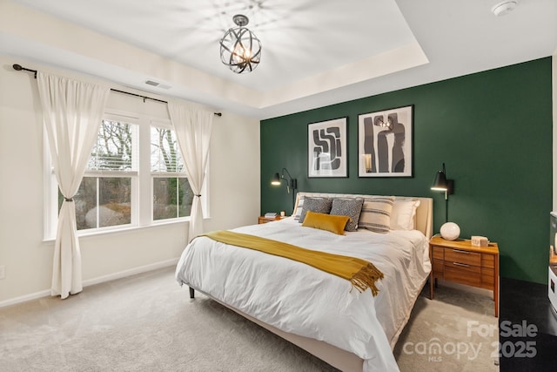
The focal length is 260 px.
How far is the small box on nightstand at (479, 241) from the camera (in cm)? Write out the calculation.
Opposite edges: (470, 241), (489, 241)
Real size ~ 19.1 cm
Apparent size = 489 - 470 = 19 px
Depth = focal length * real size / apparent size = 260 * 19.1 / 19 = 261.4 cm
